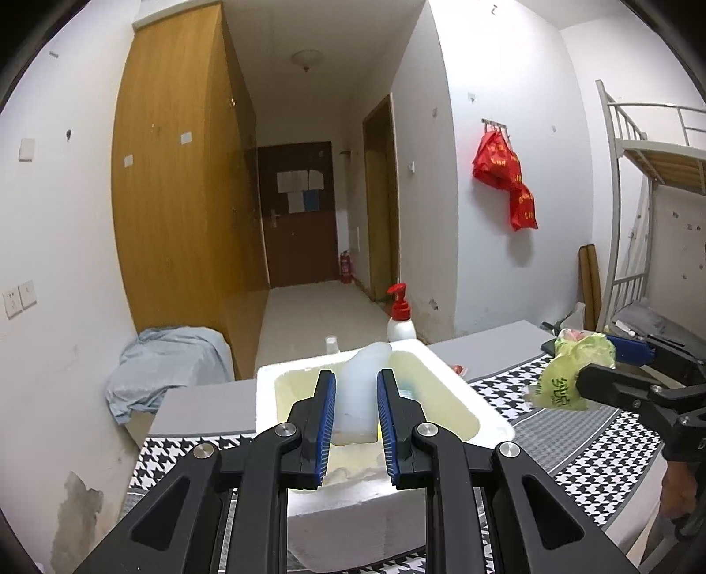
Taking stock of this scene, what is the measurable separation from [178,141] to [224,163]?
1.648ft

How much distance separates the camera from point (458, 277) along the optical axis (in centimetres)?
142.3

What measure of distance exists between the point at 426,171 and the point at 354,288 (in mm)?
2217

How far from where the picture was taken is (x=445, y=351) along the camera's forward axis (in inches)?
22.45

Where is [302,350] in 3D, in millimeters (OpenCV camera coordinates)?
(-421, 346, 2121)

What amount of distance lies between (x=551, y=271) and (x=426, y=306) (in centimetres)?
100.9

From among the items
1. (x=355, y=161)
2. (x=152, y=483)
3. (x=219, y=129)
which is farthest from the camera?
(x=355, y=161)

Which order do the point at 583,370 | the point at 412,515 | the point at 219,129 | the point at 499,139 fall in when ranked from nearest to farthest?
the point at 583,370
the point at 412,515
the point at 499,139
the point at 219,129

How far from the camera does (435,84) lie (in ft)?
3.751

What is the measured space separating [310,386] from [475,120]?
1.583m

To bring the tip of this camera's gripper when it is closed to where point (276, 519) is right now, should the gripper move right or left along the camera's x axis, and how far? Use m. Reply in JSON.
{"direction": "left", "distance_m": 0.018}

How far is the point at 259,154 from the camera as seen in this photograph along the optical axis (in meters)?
3.142

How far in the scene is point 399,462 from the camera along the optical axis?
2.73 inches

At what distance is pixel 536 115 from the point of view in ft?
3.883

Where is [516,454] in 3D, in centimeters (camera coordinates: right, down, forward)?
(4.9, 4.4, 6.2)

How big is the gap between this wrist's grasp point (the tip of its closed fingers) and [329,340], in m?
0.267

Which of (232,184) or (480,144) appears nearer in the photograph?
(480,144)

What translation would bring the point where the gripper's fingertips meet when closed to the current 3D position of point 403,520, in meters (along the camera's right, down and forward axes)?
(0.034, 0.115, 0.015)

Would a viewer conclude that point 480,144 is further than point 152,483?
Yes

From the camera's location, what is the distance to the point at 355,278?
3.732 metres

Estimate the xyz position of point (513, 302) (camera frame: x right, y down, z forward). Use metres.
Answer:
(1.053, -0.034, 1.585)

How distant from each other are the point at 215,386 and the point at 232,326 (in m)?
1.066

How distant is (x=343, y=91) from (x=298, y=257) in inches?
93.06

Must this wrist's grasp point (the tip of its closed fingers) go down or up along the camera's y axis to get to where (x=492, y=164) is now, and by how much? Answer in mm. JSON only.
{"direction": "up", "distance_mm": 764}

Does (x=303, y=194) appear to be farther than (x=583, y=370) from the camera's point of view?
Yes

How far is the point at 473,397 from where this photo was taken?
200mm

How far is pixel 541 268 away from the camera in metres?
1.563
